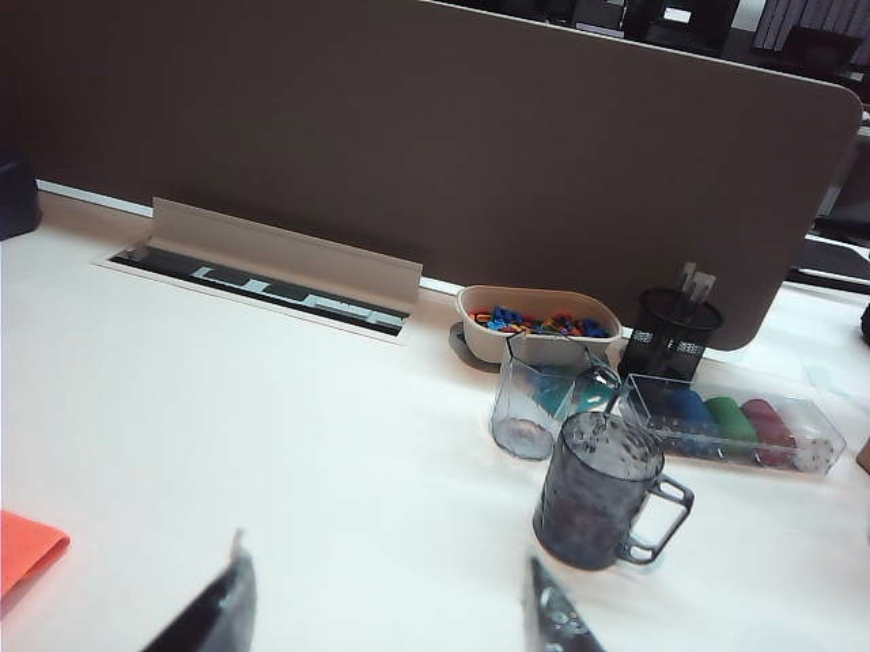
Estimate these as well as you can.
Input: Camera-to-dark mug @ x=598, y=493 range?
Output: 44.0 cm
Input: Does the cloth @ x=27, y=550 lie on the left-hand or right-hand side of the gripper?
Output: left
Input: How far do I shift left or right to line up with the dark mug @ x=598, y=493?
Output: right by 11.5 cm
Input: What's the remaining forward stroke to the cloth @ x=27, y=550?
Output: 19.0 cm
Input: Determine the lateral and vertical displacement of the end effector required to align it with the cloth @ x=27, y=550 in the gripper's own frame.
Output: left by 25.7 cm / down by 24.4 cm
